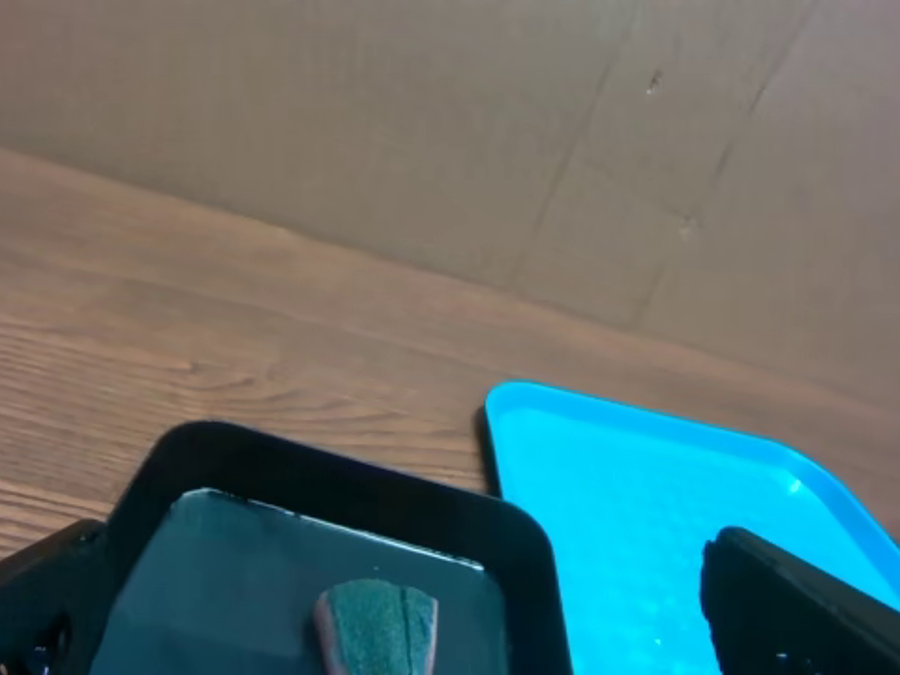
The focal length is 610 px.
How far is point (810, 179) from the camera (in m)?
0.592
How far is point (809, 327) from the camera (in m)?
0.674
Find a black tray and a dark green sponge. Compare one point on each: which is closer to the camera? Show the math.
Black tray: at (186, 471), depth ≈ 28.6 cm
Dark green sponge: at (375, 629), depth ≈ 24.0 cm
Depths: 24.0 < 28.6
Closer to the camera: dark green sponge
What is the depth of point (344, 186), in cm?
59.2
